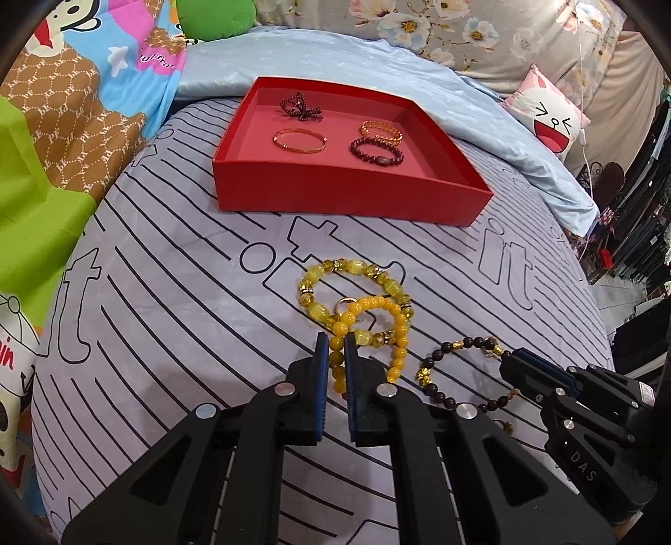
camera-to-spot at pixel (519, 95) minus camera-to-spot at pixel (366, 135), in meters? Approx. 0.396 m.
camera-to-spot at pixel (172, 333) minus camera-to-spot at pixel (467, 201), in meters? Approx. -0.074 m.
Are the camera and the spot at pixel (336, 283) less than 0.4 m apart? Yes.
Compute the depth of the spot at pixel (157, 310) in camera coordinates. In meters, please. Approx. 0.137 m.
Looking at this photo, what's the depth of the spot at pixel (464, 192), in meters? Approx. 0.197 m.
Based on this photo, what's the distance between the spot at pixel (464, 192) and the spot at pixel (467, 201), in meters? Approx. 0.013 m.
